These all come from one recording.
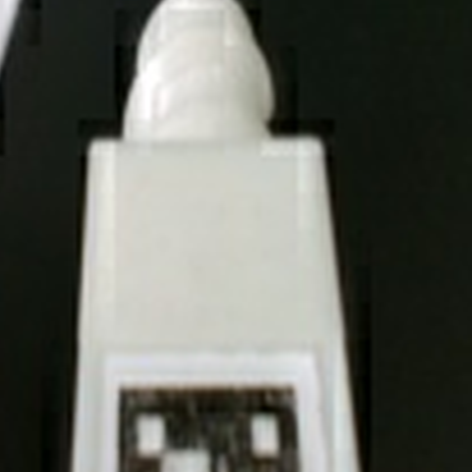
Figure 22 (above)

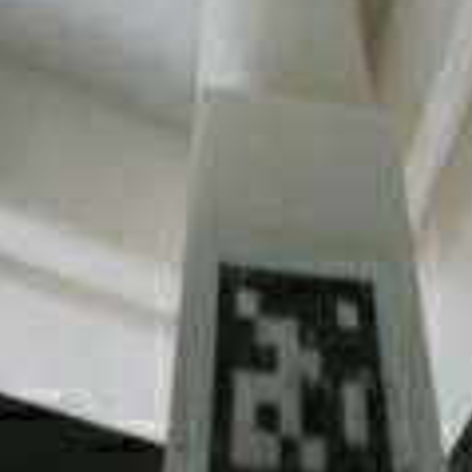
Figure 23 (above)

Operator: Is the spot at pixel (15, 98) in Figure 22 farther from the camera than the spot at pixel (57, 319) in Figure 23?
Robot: yes
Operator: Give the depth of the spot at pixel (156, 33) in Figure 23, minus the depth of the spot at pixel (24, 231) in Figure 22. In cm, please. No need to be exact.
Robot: -2
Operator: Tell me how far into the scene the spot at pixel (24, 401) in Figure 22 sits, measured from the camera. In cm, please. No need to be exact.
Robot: 13
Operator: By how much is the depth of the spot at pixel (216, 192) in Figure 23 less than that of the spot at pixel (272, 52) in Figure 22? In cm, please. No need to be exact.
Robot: 9
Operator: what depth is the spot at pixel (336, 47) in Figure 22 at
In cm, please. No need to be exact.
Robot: 17
